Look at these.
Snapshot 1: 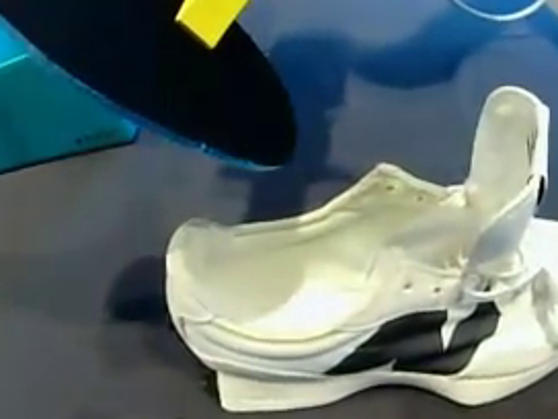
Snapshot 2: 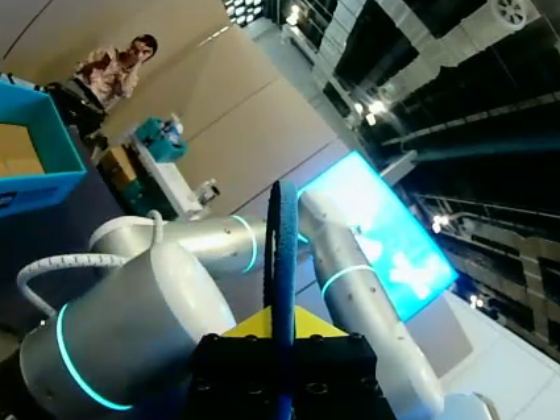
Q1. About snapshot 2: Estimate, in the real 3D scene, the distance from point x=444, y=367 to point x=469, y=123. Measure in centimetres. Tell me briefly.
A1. Around 369 cm, point to point.

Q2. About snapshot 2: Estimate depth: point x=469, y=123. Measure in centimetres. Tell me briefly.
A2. Close to 363 cm.

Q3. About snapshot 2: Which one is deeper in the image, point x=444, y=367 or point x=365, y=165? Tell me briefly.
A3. Point x=444, y=367, I'd say.

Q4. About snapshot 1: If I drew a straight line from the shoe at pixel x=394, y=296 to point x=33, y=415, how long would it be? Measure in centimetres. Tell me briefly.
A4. approx 28 cm

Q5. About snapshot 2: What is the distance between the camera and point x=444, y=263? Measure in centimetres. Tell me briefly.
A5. Somewhere near 137 cm.

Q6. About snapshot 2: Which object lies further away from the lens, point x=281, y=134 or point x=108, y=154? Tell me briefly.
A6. That's point x=281, y=134.

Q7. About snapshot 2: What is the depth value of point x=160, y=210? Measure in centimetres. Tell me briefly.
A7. Estimated at 184 cm.

